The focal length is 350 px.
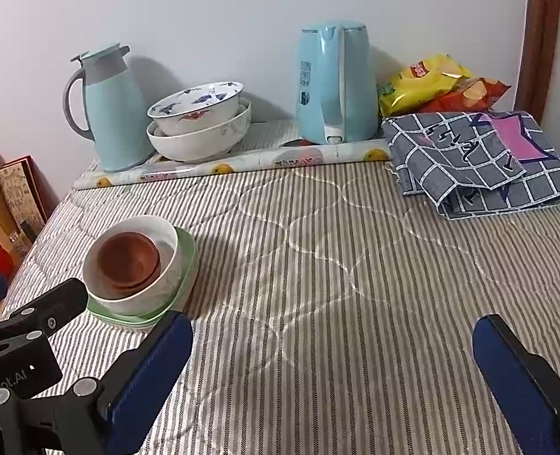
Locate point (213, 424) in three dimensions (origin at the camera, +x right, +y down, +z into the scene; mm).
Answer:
(-68, 180, 279)

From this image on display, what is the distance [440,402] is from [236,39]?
2.186 ft

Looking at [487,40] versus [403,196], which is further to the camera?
[487,40]

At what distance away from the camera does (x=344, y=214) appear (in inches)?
17.86

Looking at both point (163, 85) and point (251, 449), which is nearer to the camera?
point (251, 449)

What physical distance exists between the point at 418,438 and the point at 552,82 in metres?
0.715

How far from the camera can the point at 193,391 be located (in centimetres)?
30.7

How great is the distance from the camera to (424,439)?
23.4 cm

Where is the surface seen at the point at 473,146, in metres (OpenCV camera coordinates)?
(0.286, -0.121, 0.447)

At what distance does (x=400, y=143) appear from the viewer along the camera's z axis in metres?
0.456

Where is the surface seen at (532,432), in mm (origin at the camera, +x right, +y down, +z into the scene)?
(59, 52, 56)

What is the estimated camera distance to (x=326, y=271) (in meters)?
0.393

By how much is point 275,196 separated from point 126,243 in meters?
0.226

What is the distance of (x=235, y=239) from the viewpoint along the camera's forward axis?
452 millimetres

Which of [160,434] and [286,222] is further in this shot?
[286,222]

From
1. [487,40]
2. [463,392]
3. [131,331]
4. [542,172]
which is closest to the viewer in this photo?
[463,392]

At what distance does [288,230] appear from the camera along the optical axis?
45.1 centimetres

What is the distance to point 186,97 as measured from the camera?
650mm

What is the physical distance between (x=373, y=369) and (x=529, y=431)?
25.0cm

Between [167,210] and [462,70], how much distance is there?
1.796 feet

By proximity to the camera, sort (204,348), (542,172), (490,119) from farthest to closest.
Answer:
1. (490,119)
2. (542,172)
3. (204,348)

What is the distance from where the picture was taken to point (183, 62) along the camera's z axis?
0.633 m

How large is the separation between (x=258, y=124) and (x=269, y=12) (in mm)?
233
